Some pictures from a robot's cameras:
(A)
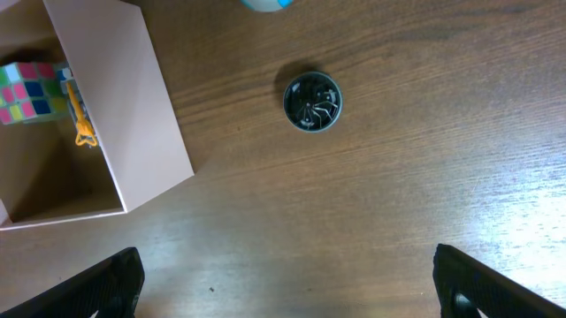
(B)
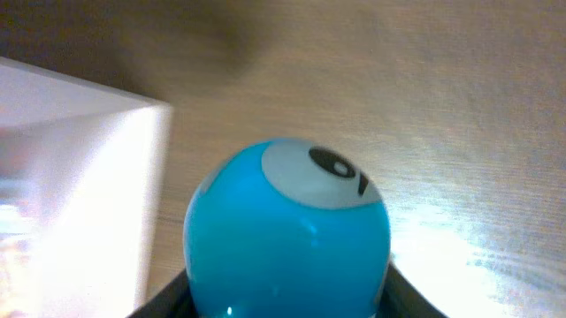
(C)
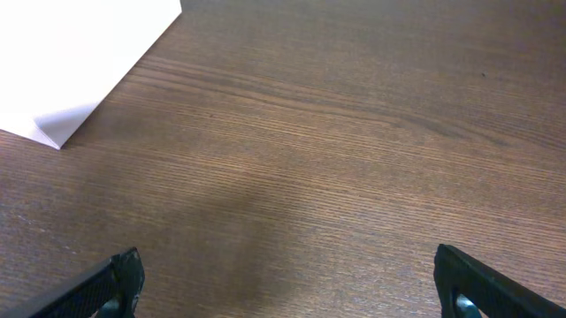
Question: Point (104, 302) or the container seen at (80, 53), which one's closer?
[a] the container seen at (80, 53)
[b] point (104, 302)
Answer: b

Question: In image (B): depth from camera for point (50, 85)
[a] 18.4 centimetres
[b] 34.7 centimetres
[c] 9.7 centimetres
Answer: a

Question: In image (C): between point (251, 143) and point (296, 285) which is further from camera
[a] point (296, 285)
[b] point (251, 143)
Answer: b

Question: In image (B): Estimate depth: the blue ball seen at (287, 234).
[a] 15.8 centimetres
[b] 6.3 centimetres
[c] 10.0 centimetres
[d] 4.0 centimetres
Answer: b

